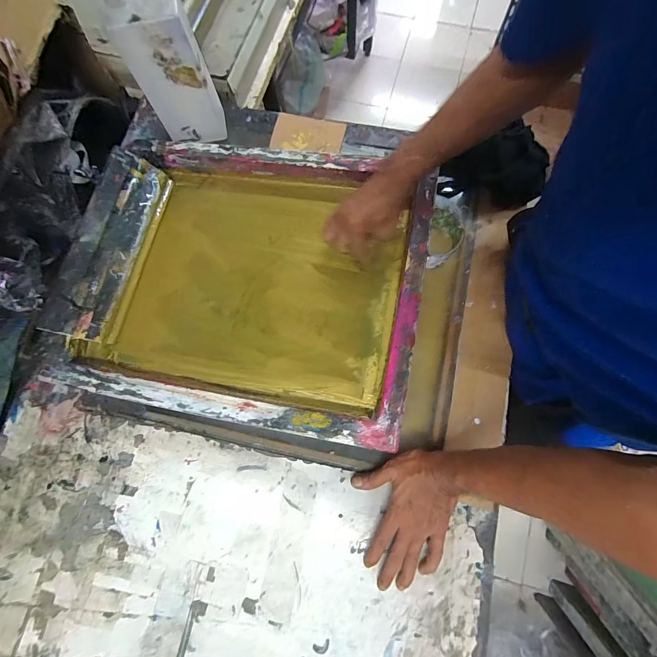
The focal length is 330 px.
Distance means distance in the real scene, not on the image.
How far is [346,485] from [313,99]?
1.53 metres

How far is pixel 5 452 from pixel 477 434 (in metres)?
0.67

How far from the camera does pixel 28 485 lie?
455 millimetres

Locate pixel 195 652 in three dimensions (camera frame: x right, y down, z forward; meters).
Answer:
(-0.167, 0.405, 0.407)

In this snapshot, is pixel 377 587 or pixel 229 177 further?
pixel 229 177

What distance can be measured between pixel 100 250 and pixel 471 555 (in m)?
0.66

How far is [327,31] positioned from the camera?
1298mm

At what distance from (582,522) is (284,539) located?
343 mm

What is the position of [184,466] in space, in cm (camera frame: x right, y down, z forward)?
(-20.4, 19.5, 46.1)

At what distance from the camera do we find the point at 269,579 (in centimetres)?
42.9

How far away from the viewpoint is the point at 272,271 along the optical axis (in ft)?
1.64

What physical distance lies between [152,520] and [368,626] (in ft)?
1.03

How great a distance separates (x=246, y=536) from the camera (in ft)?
1.45

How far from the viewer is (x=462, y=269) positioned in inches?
20.31

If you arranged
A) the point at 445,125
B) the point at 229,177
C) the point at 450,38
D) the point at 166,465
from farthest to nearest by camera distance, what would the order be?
the point at 450,38, the point at 229,177, the point at 166,465, the point at 445,125

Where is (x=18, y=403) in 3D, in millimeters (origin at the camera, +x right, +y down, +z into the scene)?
(-456, 111, 479)

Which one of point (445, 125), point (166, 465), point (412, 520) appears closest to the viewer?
point (445, 125)

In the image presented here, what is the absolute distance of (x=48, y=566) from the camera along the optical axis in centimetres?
43.2

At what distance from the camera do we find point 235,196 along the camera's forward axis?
53.3cm

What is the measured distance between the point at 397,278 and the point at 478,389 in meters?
0.20

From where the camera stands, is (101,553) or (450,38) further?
(450,38)

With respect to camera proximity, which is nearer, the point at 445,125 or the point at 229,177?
the point at 445,125

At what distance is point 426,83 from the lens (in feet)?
5.23
